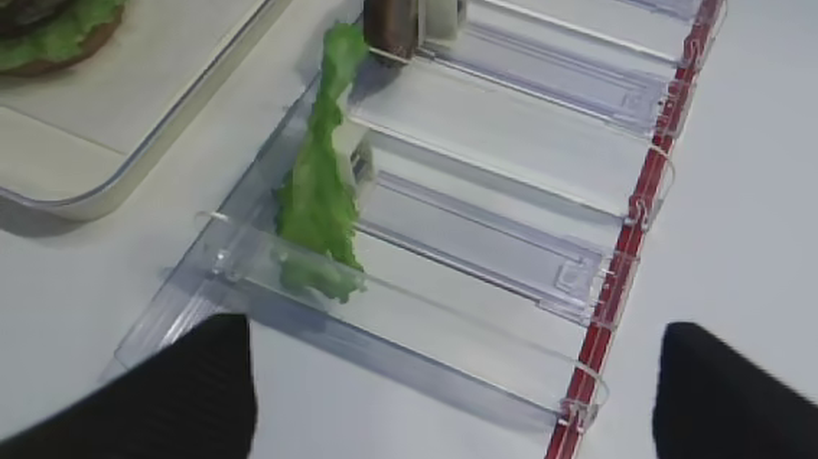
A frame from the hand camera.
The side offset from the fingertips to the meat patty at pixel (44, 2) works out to 0.207m left.
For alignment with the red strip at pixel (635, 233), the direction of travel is right.
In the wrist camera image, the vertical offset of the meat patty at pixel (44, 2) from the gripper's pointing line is 0.034m up.
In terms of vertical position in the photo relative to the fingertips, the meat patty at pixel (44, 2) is further up.
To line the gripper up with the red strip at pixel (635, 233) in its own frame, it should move 0.085m right and 0.070m down.
